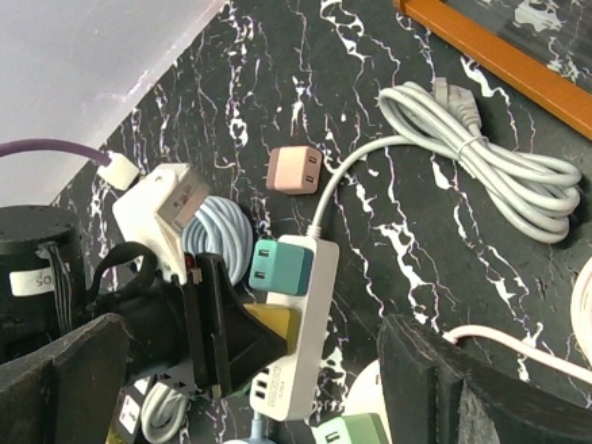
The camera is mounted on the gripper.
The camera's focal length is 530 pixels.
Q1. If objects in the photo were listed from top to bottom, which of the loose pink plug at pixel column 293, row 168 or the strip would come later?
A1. the strip

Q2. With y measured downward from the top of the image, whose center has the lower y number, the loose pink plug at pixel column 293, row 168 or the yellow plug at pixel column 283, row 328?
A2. the loose pink plug

